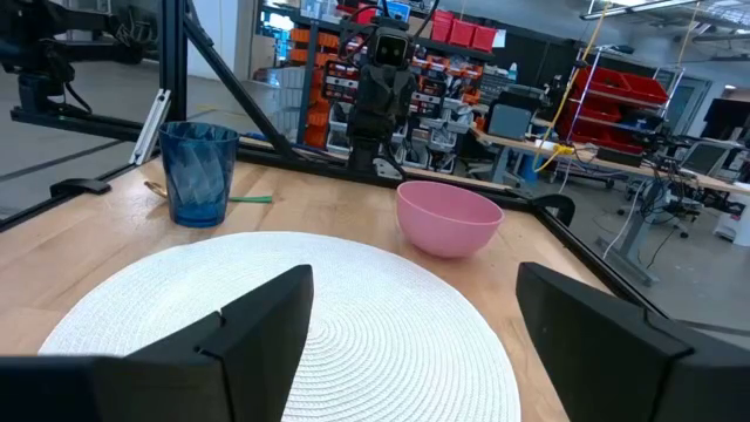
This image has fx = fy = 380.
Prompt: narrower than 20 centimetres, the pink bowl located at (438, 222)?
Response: yes

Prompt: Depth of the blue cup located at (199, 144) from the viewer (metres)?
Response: Close to 0.425 metres.

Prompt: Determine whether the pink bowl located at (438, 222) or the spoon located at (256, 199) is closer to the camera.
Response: The nearer one is the pink bowl.

